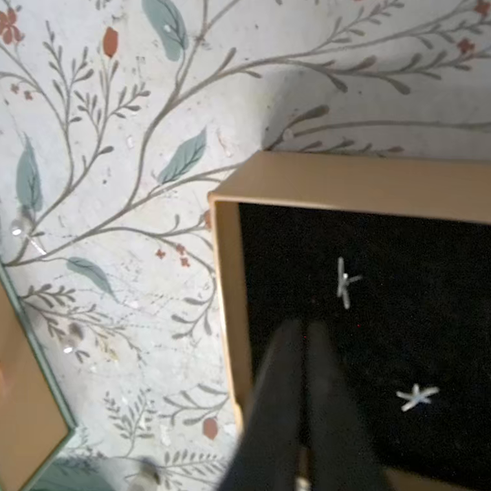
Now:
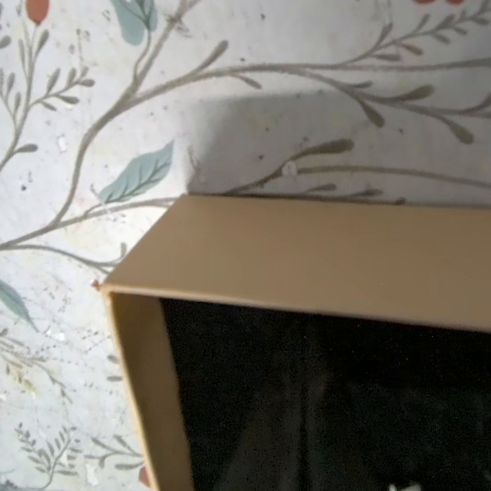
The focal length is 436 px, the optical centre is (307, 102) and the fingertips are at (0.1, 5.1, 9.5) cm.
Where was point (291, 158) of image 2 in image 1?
[288, 126]
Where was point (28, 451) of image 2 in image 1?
[114, 418]
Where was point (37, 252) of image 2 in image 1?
[116, 233]
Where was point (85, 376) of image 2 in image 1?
[155, 338]
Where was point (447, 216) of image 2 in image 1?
[400, 149]
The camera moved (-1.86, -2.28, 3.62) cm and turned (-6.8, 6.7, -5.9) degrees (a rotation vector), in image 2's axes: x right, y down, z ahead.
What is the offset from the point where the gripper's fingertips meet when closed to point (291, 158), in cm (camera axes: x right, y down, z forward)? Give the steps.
Same point in image 1: (288, 126)
Lens distortion: small
With the camera's turn undone = (288, 126) rotated by (6.8, -6.7, 5.9) degrees = (237, 69)
Disparity in y = 69 - 158 = -89 px
Pixels from centre = 69 - 102 = -33 px
Depth = (focal length * move down - pixels from centre * move ahead) / disparity = (436 * (-2.28) - (-33) * 3.62) / (-89) = (-994.08 - (-119.46)) / (-89) = -874.62 / (-89) = 9.8 cm
Right of the camera = (x - centre x) * depth / focal length = (291 - 307) * 9.8 / 436 = -0.4 cm
Down from the camera = (y - centre y) * depth / focal length = (158 - 102) * 9.8 / 436 = 1.3 cm
Offset = (right, down, depth) - fingertips = (-0.4, 1.3, 9.8) - (0.1, 5.1, 9.5) = (-0.5, -3.8, 0.3) cm
Between the fingers? no
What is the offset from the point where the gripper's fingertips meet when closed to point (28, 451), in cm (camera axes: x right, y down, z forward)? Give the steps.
Same point in image 1: (114, 418)
Lens distortion: small
With the camera's turn undone = (114, 418) rotated by (6.8, -6.7, 5.9) degrees = (37, 339)
Disparity in y = 339 - 451 = -112 px
Pixels from centre = 339 - 102 = 237 px
Depth = (focal length * move down - pixels from centre * move ahead) / disparity = (436 * (-2.28) - 237 * 3.62) / (-112) = (-994.08 - 857.94) / (-112) = -1852.02 / (-112) = 16.5 cm
Right of the camera ~ -10.6 cm
Down from the camera ~ 12.4 cm
Offset = (right, down, depth) - fingertips = (-10.6, 12.4, 16.5) - (0.1, 5.1, 9.5) = (-10.7, 7.3, 7.0) cm
Between the fingers? no
